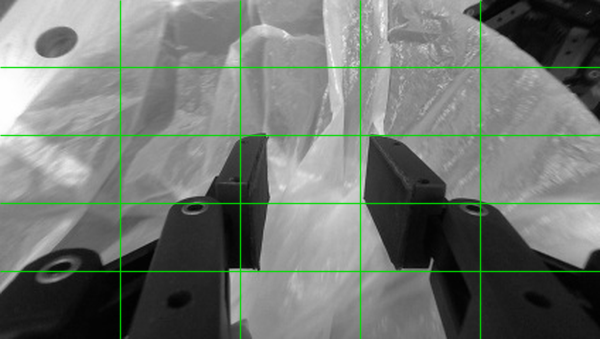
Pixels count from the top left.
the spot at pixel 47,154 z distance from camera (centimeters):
11.1
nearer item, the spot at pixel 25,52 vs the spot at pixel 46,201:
spot at pixel 46,201
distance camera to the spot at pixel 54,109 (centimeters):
11.6
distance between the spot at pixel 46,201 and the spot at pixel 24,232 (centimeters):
1.2
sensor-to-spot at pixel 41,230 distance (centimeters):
10.9
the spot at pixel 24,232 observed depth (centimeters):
10.4
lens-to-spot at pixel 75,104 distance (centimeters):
12.1
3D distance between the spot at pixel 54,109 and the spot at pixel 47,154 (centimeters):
1.8
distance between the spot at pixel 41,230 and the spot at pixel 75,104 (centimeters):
5.0
